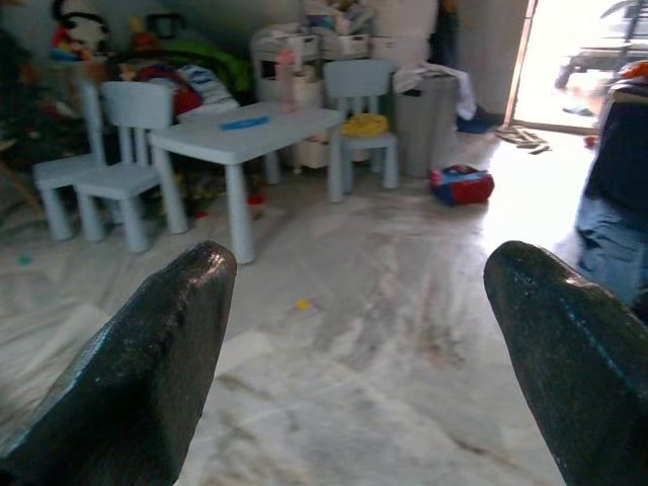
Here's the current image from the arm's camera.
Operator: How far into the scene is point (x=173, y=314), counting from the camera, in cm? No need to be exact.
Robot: 7 cm
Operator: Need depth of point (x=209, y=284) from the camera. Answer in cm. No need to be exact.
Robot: 8 cm
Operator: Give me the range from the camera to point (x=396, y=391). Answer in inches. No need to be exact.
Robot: 42 in
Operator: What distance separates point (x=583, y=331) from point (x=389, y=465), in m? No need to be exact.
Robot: 0.98 m
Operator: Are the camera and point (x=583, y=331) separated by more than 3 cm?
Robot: yes
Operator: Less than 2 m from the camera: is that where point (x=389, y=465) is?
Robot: yes
